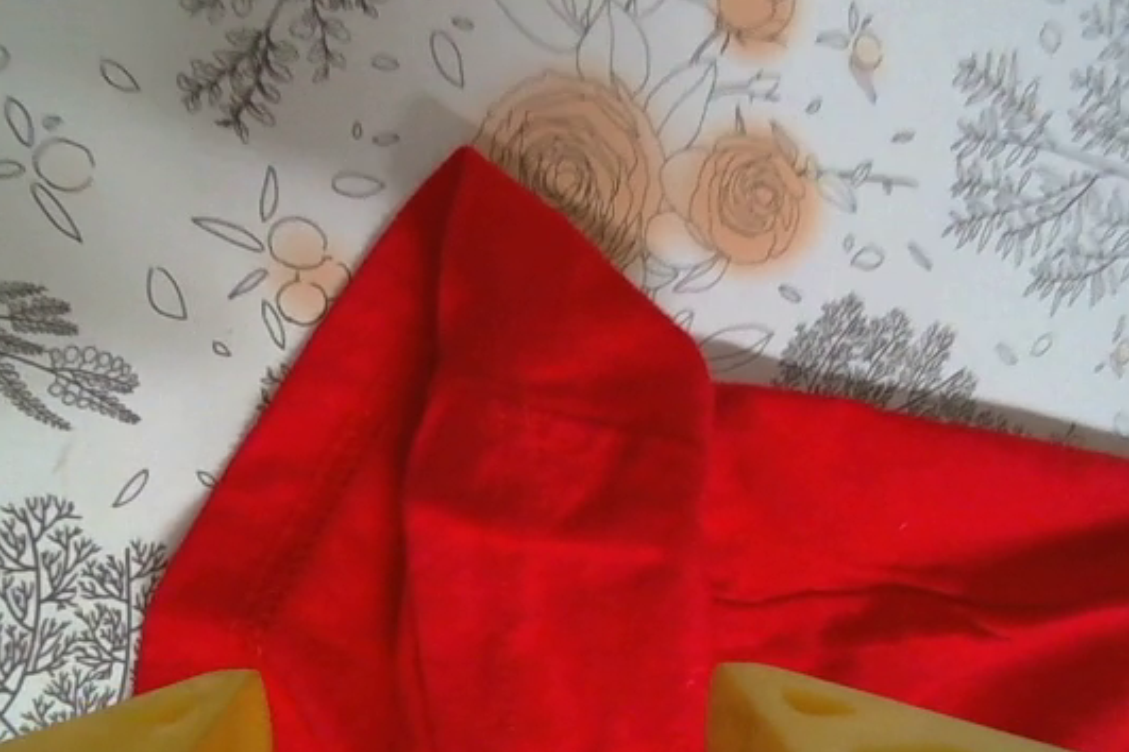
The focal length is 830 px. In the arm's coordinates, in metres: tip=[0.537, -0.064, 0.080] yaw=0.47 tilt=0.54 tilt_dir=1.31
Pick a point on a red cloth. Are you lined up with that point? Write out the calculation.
Red cloth: pixel (496, 527)
Where the gripper would land: (368, 578)
Gap right in the image ≈ 0.022 m
Gap up in the image ≈ 0.009 m
Image right, in the arm's axes = (cos(yaw), sin(yaw)) = (cos(0.47), sin(0.47)) = (0.892, 0.453)
Image up, in the arm's axes = (-sin(yaw), cos(yaw)) = (-0.453, 0.892)
Move = gap right × image right + gap up × image up = 0.022 × (0.892, 0.453) + 0.009 × (-0.453, 0.892) = (0.016, 0.018) m
New position = tip + move = (0.537, -0.064) + (0.016, 0.018) = (0.553, -0.046) m
Distance to move = √(0.016² + 0.018²) = 0.024 m
Lined up (within 0.02 m)? 0.024 ≥ 0.02, so no
